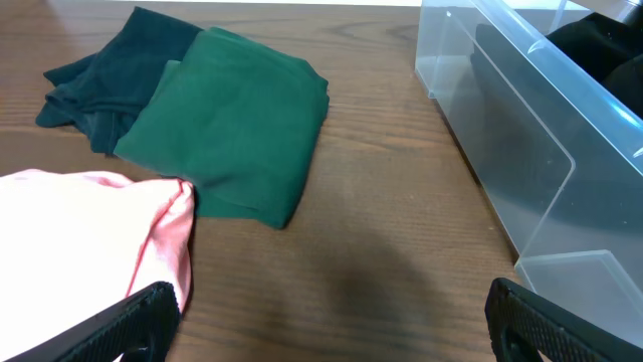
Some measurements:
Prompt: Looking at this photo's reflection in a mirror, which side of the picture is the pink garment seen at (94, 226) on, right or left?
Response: Right

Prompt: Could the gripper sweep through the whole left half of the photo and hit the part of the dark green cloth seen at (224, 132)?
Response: Yes

